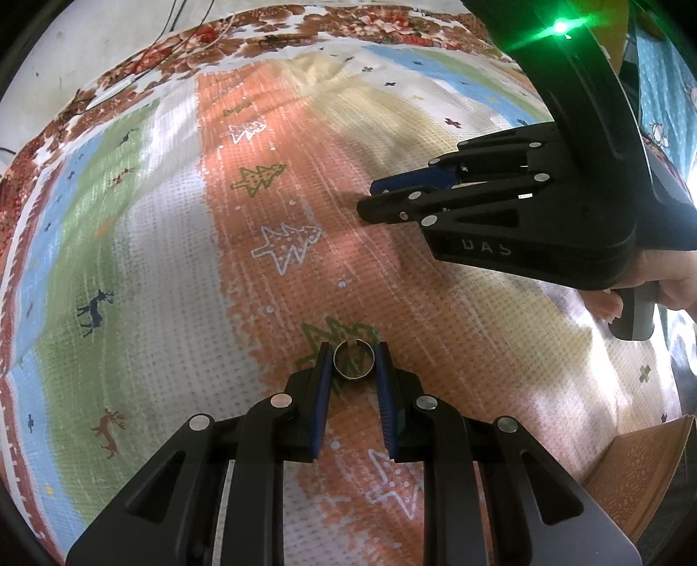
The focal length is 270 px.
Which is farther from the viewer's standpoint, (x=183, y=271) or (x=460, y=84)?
(x=460, y=84)

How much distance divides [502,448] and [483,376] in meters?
0.065

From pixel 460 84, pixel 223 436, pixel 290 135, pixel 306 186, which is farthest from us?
pixel 460 84

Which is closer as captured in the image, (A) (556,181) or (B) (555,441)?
(A) (556,181)

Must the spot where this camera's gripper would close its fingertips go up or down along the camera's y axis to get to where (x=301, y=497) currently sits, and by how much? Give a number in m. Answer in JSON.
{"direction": "down", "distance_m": 0.052}

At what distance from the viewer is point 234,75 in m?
0.272

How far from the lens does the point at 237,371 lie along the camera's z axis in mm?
110

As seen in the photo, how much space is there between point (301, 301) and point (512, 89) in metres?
0.560

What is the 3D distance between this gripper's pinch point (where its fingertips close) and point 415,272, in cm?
5.5

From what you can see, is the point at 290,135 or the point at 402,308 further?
the point at 290,135

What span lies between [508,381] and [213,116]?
1.116 feet

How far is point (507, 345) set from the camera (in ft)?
0.400

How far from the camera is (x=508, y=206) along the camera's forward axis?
0.076 m

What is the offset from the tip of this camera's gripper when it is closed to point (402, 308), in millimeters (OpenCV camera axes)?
(25, -24, 1)

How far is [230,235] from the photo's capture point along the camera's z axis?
0.146m

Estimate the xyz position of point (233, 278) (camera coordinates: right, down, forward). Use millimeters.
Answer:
(-64, -5, 133)

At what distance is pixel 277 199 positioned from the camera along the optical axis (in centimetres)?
16.0

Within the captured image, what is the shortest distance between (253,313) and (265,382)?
34 millimetres

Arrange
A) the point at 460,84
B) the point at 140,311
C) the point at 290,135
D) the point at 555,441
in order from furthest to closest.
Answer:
the point at 460,84 > the point at 290,135 > the point at 140,311 > the point at 555,441

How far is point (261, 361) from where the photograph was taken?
0.374 ft

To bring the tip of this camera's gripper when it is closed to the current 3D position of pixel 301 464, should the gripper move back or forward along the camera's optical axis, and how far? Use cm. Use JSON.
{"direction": "back", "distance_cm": 3.8}

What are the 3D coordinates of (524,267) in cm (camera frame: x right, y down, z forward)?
(5.4, -0.6, 7.2)

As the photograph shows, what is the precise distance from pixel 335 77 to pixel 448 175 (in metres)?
0.259

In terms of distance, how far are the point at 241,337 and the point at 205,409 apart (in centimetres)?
3.9

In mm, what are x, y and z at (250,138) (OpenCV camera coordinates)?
(-88, -128, 191)

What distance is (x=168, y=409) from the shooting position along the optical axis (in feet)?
0.315

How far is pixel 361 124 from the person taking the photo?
0.671 ft
